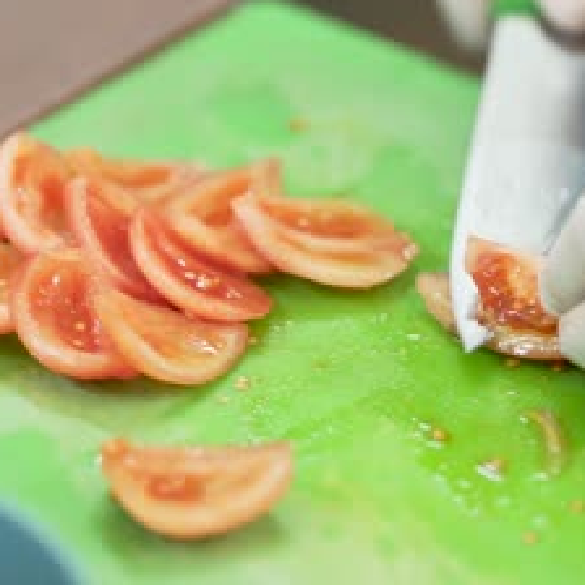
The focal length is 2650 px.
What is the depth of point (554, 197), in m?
0.897
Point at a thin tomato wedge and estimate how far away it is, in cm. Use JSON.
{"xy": [197, 484], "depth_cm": 80.7}
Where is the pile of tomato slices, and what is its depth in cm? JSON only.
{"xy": [124, 259], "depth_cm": 88.0}
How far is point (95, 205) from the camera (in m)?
0.890
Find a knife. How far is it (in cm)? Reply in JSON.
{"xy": [539, 126], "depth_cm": 92.8}
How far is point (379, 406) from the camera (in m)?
0.847
